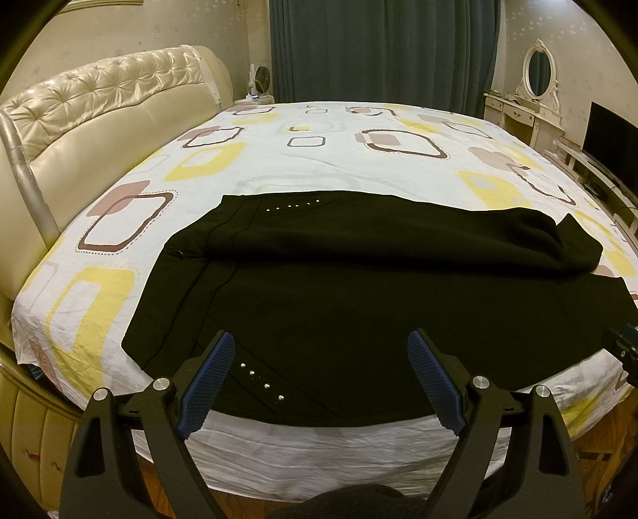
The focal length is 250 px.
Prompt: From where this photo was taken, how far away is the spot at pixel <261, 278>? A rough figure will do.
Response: roughly 26 centimetres

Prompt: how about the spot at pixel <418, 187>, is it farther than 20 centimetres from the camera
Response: yes

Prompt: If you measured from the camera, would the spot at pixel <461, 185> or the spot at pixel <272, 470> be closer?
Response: the spot at pixel <272, 470>

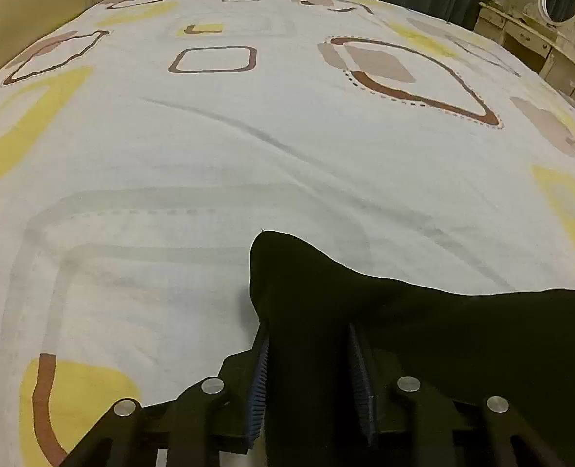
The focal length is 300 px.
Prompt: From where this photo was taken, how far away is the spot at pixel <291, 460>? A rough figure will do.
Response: roughly 8 centimetres

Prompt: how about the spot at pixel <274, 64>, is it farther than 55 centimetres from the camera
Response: no

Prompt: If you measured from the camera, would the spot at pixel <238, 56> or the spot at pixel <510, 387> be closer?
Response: the spot at pixel <510, 387>

